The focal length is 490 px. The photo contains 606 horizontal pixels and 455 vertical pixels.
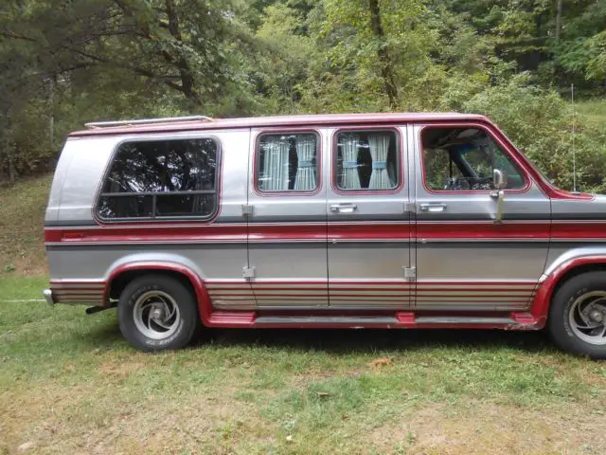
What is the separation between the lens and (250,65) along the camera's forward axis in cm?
1242

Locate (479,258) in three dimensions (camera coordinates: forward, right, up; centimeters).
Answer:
(431, 156, -27)

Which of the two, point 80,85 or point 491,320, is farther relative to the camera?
point 80,85

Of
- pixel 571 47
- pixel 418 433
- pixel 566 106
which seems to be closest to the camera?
pixel 418 433

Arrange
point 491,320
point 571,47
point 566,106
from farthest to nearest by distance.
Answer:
1. point 571,47
2. point 566,106
3. point 491,320

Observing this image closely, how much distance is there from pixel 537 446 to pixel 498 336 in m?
1.93

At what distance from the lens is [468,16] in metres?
23.3

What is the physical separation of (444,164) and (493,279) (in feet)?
3.71

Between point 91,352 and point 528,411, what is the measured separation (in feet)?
13.2

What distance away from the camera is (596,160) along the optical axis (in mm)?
9070

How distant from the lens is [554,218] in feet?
13.8

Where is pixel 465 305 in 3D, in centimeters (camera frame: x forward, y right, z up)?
(443, 147, -71)

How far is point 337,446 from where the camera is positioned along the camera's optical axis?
3066 mm

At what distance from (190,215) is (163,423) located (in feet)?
6.27

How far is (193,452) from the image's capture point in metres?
3.09

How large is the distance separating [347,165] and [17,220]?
13.3 meters

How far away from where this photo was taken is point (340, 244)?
4426 mm

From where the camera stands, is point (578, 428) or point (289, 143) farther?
point (289, 143)

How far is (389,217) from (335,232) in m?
0.50

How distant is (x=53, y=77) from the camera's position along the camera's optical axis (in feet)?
37.7

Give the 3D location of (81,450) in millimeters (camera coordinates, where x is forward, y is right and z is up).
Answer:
(3197, -1447, -1459)

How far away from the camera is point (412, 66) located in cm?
1177
